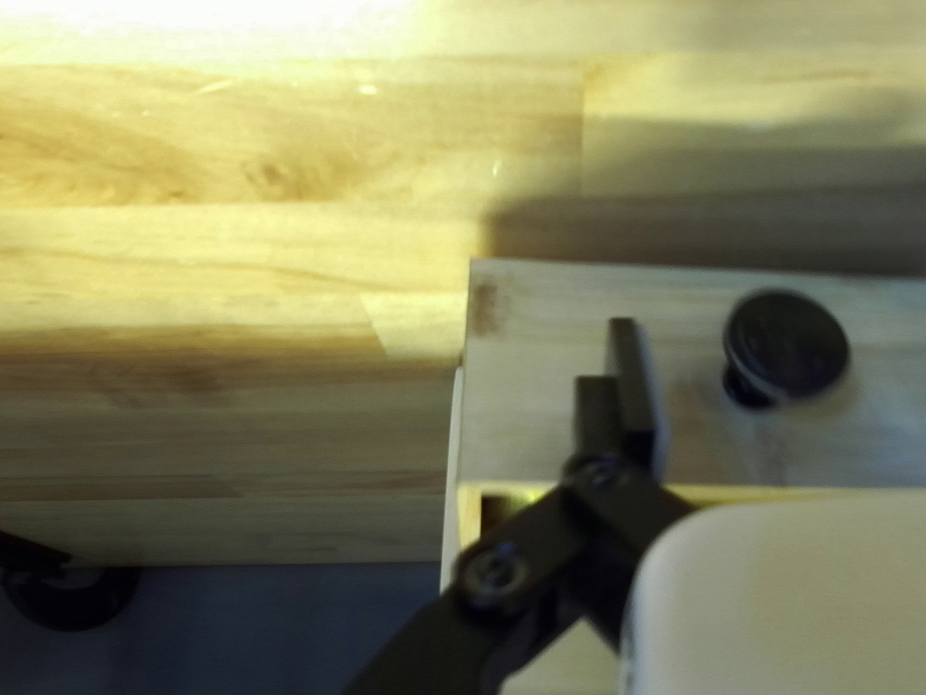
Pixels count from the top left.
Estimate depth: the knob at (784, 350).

Roughly 16.3cm.

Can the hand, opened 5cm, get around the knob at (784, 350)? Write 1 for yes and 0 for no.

1

